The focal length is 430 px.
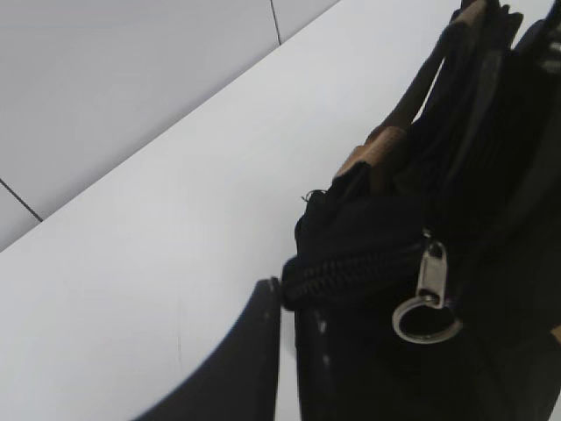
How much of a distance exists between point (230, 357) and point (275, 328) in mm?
14

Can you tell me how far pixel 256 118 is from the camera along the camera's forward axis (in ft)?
1.632

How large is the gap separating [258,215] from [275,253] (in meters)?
0.049

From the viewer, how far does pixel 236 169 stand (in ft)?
1.490

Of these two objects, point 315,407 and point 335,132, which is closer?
point 315,407

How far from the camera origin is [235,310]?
34.9 centimetres

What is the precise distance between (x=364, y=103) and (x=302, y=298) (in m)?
0.402

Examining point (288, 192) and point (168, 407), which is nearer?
point (168, 407)

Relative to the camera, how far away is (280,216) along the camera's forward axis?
405 mm

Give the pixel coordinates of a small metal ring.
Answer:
(427,320)

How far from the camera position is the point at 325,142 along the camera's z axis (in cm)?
45.2

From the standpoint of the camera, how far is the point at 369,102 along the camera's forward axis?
47.4 centimetres

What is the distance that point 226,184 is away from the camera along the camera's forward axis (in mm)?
444

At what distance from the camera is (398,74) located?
0.488 meters

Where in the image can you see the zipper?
(359, 267)

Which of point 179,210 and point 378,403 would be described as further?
point 179,210

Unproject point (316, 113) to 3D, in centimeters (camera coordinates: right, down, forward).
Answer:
(3.7, -9.5, 48.1)

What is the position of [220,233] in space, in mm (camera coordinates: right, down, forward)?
(-59, 33, 405)

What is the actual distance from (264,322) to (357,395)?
0.096 ft
